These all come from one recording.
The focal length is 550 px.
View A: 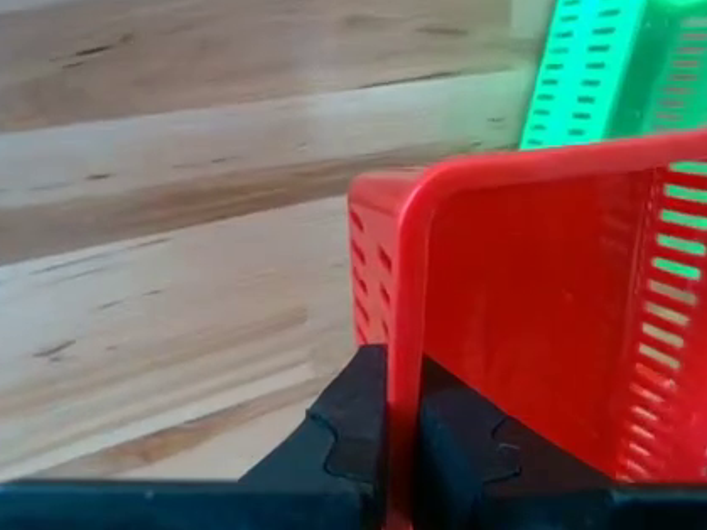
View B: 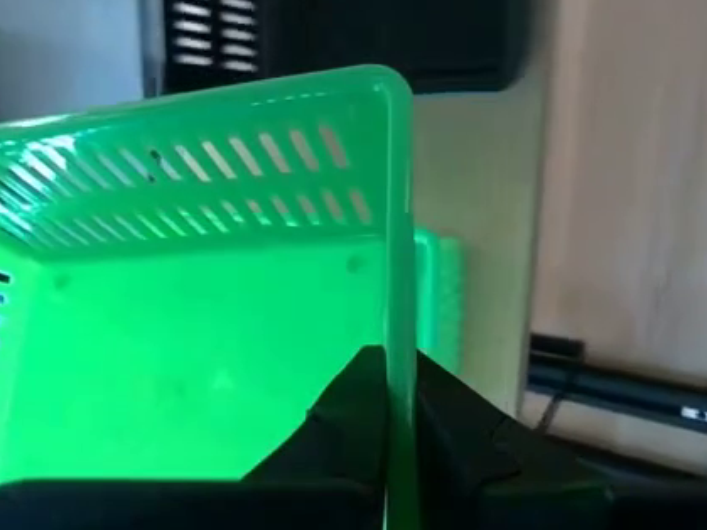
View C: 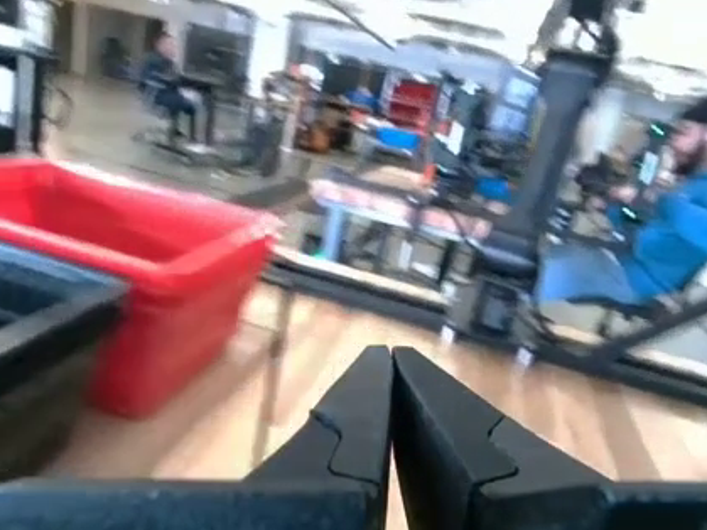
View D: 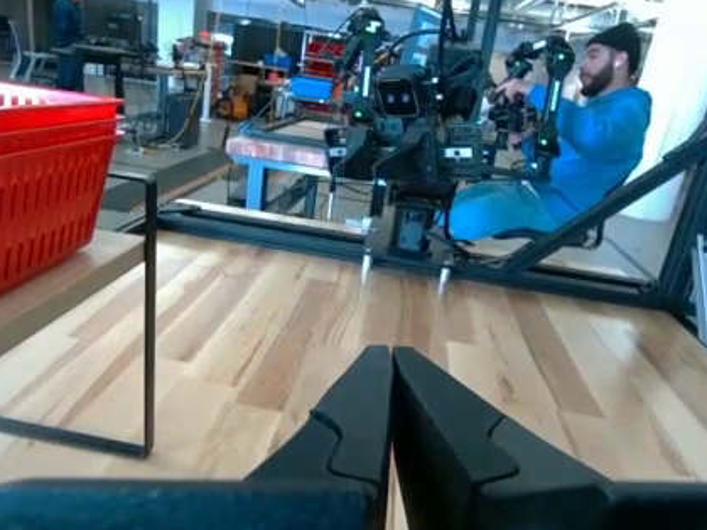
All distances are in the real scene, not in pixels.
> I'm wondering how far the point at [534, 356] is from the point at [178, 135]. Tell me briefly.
The distance is about 413.7 cm.
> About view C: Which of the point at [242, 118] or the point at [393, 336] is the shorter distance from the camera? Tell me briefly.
The point at [393, 336] is closer.
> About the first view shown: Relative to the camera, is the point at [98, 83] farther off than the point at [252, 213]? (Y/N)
N
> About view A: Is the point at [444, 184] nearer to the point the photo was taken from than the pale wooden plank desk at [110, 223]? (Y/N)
Y
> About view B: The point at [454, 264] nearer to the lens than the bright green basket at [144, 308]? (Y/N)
N
